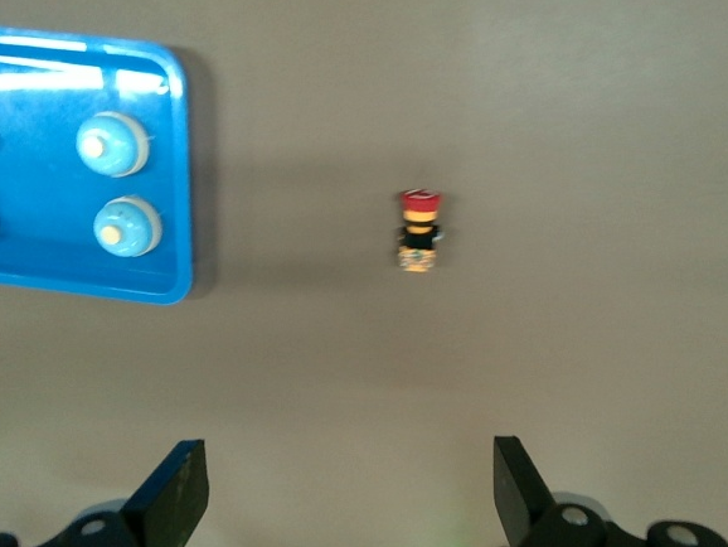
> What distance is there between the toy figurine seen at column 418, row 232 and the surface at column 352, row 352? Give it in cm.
Approximately 17 centimetres.
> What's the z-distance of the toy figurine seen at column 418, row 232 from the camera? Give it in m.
Approximately 0.48 metres.
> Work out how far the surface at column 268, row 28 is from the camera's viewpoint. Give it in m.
Approximately 0.46 metres.
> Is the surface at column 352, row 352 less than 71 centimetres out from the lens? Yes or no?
Yes.
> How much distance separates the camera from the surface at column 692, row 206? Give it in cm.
Approximately 46 centimetres.
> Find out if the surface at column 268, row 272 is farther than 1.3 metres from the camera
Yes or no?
No.
